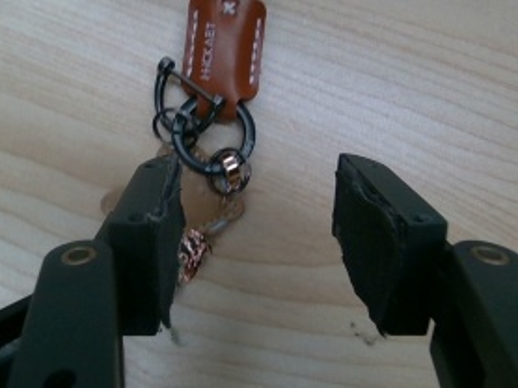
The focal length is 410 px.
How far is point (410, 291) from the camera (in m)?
0.074
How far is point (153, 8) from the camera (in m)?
0.139
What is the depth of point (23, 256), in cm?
14.0
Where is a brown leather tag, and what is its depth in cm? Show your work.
Position in the image: (222, 53)
Endpoints: (186, 53), (260, 60)
Apparent span = sqrt((260 - 186)^2 + (60 - 53)^2) = 74 px
True span: about 2.4 cm
Distance from the camera = focal length * true span / apparent span = 410 * 2.4 / 74 = 13.3 cm
